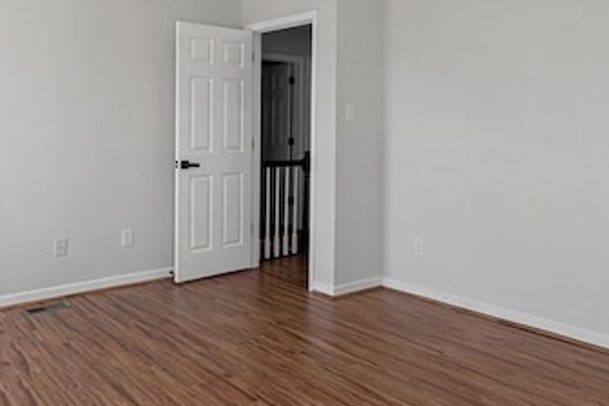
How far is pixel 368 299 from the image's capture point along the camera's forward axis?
4.55 metres

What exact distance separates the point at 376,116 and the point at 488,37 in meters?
1.05

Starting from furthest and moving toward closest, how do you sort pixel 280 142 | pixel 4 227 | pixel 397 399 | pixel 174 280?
pixel 280 142 → pixel 174 280 → pixel 4 227 → pixel 397 399

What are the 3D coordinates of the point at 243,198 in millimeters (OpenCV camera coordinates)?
(-549, -50, 5222)

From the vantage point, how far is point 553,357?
356 centimetres

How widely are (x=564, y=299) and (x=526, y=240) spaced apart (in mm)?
412

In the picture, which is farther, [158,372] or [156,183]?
[156,183]

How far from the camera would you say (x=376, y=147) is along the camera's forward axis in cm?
477

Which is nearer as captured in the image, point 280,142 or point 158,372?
point 158,372

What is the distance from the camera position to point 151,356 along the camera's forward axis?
3326 millimetres

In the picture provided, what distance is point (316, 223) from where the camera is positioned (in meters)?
4.66

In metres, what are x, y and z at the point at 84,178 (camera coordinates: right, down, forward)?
(-1.68, -0.19, 4.35)

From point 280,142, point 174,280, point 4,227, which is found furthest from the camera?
point 280,142

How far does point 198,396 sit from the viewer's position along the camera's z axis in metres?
2.89

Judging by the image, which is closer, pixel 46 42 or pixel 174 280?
pixel 46 42

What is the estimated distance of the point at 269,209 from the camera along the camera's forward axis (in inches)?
231

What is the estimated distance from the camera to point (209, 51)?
4.79 metres

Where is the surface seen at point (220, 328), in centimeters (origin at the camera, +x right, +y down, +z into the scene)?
(-54, 78, 380)

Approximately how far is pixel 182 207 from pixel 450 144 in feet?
6.99

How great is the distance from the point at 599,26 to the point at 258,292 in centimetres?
294

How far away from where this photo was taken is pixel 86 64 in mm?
4260

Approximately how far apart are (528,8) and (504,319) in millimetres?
2063

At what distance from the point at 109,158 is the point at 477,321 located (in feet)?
9.53
